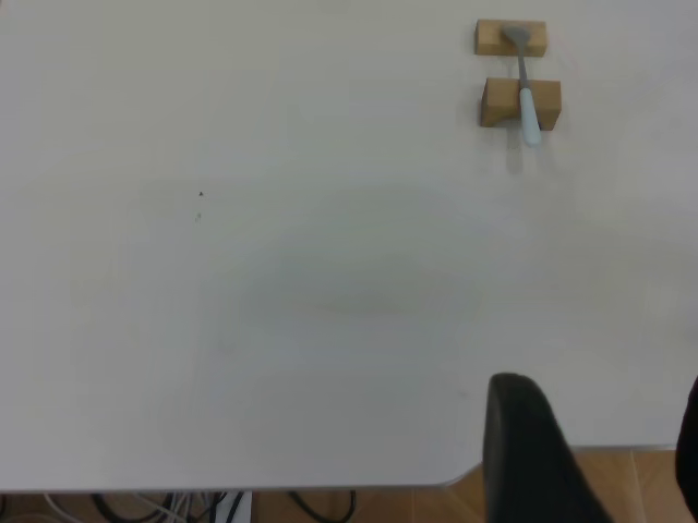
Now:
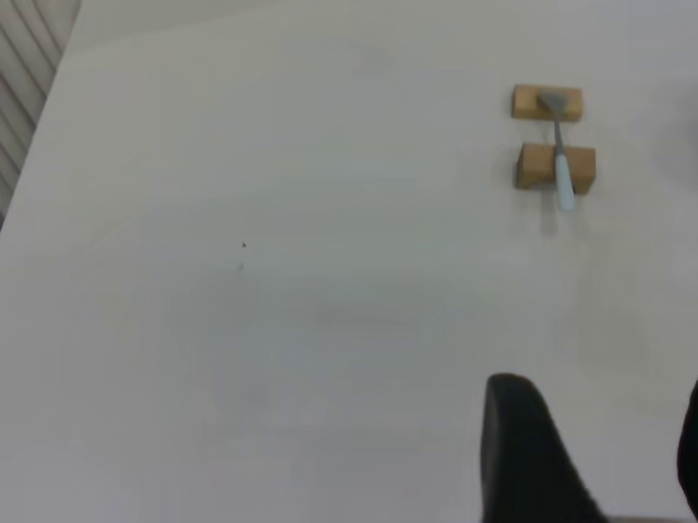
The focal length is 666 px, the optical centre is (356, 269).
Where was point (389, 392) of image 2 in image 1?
[359, 337]
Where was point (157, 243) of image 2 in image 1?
[111, 196]
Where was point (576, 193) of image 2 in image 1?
[541, 127]
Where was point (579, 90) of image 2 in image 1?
[543, 24]
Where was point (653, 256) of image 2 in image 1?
[621, 189]
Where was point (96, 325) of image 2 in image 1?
[50, 283]
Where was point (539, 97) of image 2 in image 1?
[502, 31]
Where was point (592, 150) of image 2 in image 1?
[557, 83]
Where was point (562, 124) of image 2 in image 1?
[526, 59]
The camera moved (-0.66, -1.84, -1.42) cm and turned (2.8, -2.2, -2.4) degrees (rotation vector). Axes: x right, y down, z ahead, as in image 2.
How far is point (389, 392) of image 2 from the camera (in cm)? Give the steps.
Match in image 1: (359, 337)
Lens distortion: small
Without the rotation = (359, 337) rotated by (-2.8, 2.2, 2.4) degrees = (381, 371)
Disparity in y = 371 - 392 = -21 px
Pixels from centre = 371 - 269 = 102 px
Depth = (focal length · move down - pixels from centre · move ahead) / disparity = (666 · (-1.84) - 102 · (-1.42)) / (-21) = (-1225.44 - (-144.84)) / (-21) = -1080.6 / (-21) = 51.5 cm
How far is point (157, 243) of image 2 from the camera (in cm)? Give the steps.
Match in image 1: (111, 196)
Lens distortion: small
Without the rotation = (111, 196) rotated by (-2.8, 2.2, 2.4) degrees = (143, 220)
Disparity in y = 220 - 243 = -23 px
Pixels from centre = 220 - 269 = -49 px
Depth = (focal length · move down - pixels from centre · move ahead) / disparity = (666 · (-1.84) - (-49) · (-1.42)) / (-23) = (-1225.44 - 69.58) / (-23) = -1295.02 / (-23) = 56.3 cm
